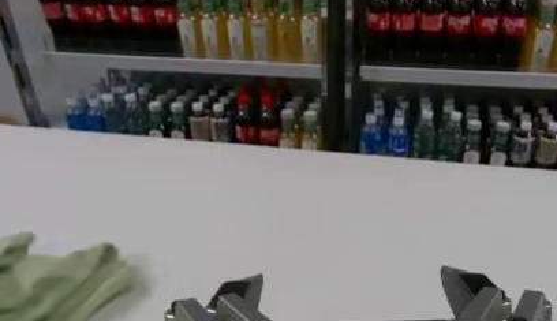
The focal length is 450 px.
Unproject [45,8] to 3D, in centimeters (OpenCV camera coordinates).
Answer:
(-68.5, -44.9, 147.3)

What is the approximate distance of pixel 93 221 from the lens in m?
0.494

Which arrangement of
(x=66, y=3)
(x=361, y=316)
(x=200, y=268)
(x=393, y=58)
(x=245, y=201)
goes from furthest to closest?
(x=66, y=3) → (x=393, y=58) → (x=245, y=201) → (x=200, y=268) → (x=361, y=316)

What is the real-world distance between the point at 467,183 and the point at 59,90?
4.999ft

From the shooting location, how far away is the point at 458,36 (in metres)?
1.183

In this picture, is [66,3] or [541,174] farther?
[66,3]

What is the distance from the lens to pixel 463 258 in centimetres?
39.4

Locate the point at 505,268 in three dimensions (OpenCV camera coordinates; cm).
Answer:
(20.6, 9.7, 37.8)

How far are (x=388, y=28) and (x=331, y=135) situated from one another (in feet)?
1.098

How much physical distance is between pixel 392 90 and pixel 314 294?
1.208m

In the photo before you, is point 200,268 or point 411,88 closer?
point 200,268

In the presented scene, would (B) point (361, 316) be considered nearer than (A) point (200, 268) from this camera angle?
Yes

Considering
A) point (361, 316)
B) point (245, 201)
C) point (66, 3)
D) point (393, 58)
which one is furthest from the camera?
point (66, 3)

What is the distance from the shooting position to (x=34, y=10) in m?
1.522

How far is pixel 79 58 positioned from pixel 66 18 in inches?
4.88

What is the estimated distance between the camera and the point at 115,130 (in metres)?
1.549

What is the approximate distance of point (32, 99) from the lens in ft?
5.040

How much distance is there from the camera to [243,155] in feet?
1.979

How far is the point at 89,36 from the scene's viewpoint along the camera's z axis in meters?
1.485

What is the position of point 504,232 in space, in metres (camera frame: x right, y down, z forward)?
(0.226, 0.072, 0.421)

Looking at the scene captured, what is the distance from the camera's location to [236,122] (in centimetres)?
143.7

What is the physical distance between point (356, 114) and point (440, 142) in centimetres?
26.0

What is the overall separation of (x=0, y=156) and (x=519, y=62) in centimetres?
119.0
